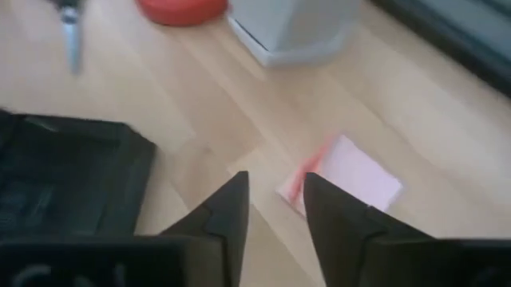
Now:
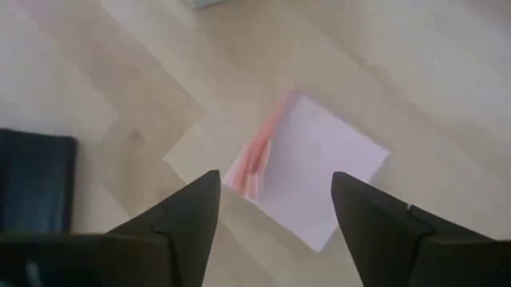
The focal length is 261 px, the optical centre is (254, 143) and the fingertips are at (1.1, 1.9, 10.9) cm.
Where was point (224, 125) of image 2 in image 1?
[281, 151]
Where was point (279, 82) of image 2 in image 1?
[326, 126]
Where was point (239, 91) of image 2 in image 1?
[295, 128]
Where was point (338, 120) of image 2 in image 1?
[366, 158]
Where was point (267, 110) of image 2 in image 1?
[316, 144]
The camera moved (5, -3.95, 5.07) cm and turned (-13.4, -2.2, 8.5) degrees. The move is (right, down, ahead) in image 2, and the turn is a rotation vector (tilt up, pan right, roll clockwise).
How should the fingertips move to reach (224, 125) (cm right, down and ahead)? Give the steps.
Same point in image 1: (281, 151)
Lens distortion: small
Without the rotation = (281, 151) rotated by (13.4, 2.2, -8.5) degrees = (288, 84)
Parallax in x = 288 - 224 = 64 px
Pixels from centre = 288 - 254 = 34 px
Depth = (focal length × move right - pixels from centre × move ahead) / parallax = (261 × 5 - 34 × 5.07) / 64 = (1305 - 172.38) / 64 = 1132.62 / 64 = 17.7 cm
Right of the camera = (x - centre x) × depth / focal length = (224 - 254) × 17.7 / 261 = -2.0 cm
Down from the camera = (y - centre y) × depth / focal length = (125 - 143) × 17.7 / 261 = -1.2 cm
From the fingertips = (right, down, depth) - fingertips = (-2.0, -1.2, 17.7) - (1.1, 1.9, 10.9) = (-3.1, -3.1, 6.8) cm
If I closed now, would that point be between the fingertips? no
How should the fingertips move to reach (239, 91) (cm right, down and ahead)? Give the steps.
Same point in image 1: (295, 128)
Lens distortion: small
Without the rotation = (295, 128) rotated by (13.4, 2.2, -8.5) degrees = (300, 58)
Parallax in x = 300 - 239 = 61 px
Pixels from centre = 300 - 254 = 46 px
Depth = (focal length × move right - pixels from centre × move ahead) / parallax = (261 × 5 - 46 × 5.07) / 61 = (1305 - 233.22) / 61 = 1071.78 / 61 = 17.6 cm
Right of the camera = (x - centre x) × depth / focal length = (239 - 254) × 17.6 / 261 = -1.0 cm
Down from the camera = (y - centre y) × depth / focal length = (91 - 143) × 17.6 / 261 = -3.5 cm
From the fingertips = (right, down, depth) - fingertips = (-1.0, -3.5, 17.6) - (1.1, 1.9, 10.9) = (-2.1, -5.4, 6.7) cm
If I closed now, would that point be between the fingertips? no
